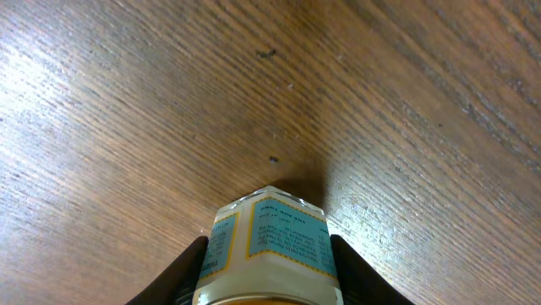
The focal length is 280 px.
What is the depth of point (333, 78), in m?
0.08
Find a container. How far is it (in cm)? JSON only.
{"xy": [269, 261], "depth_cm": 7.1}
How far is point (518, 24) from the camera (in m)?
0.07
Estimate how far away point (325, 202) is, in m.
0.10
